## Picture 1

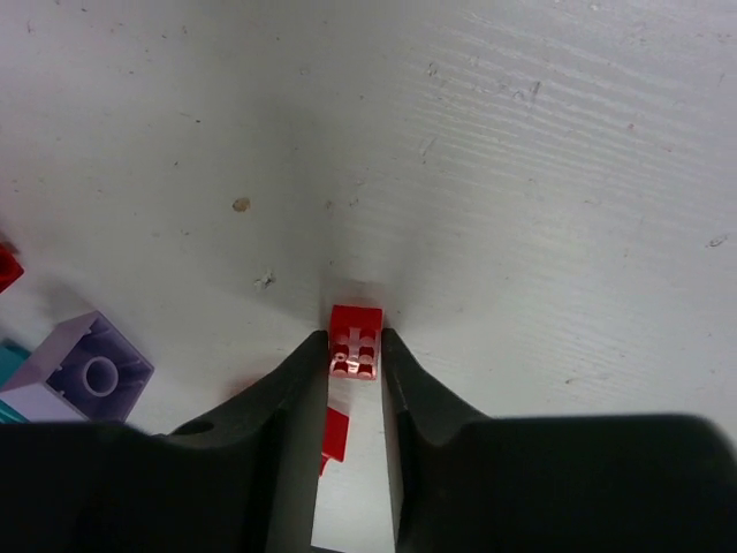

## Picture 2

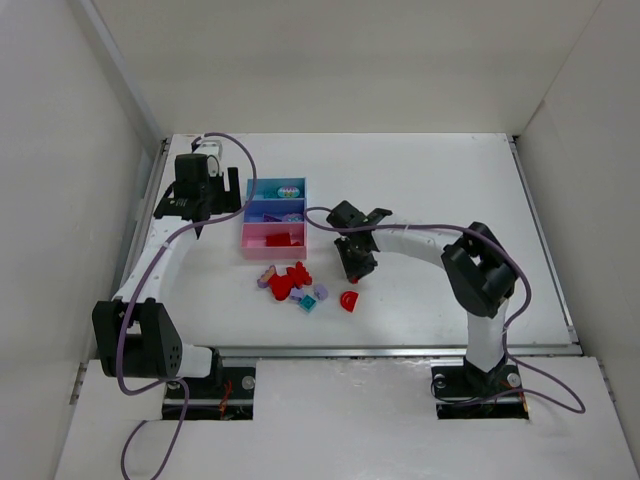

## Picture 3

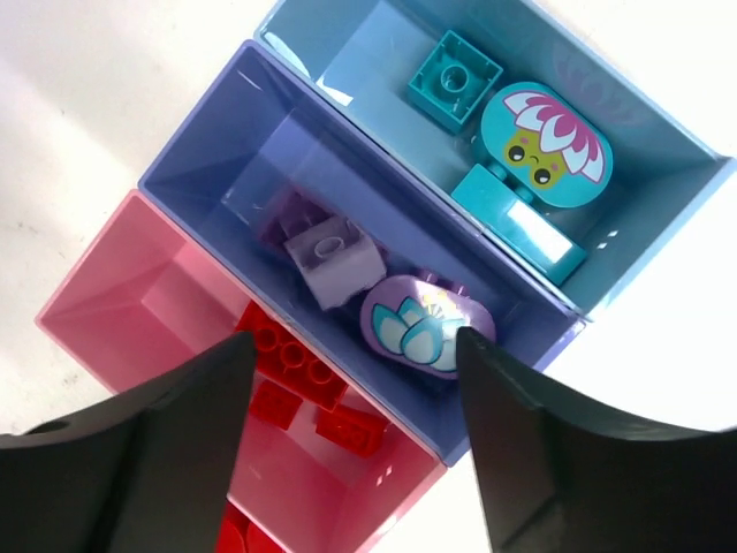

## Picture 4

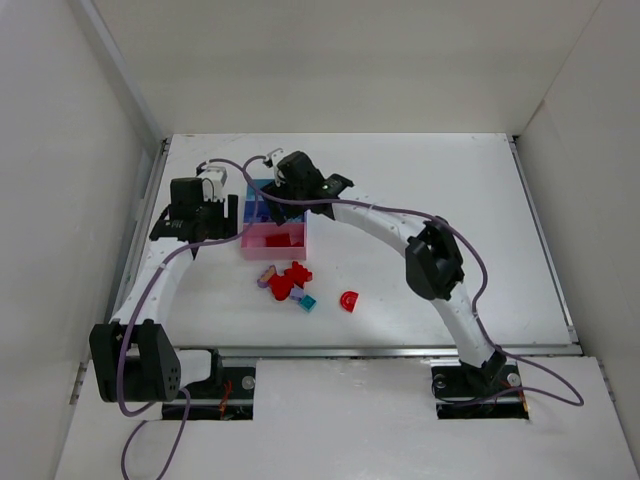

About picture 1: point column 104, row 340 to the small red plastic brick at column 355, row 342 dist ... 8.8 centimetres
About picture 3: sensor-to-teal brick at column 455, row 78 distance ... 21.5 centimetres
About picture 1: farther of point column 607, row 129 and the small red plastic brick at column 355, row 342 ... the small red plastic brick at column 355, row 342
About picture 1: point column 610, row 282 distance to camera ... 13.3 centimetres
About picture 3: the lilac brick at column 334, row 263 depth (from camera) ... 19.8 centimetres
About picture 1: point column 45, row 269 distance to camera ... 14.3 centimetres
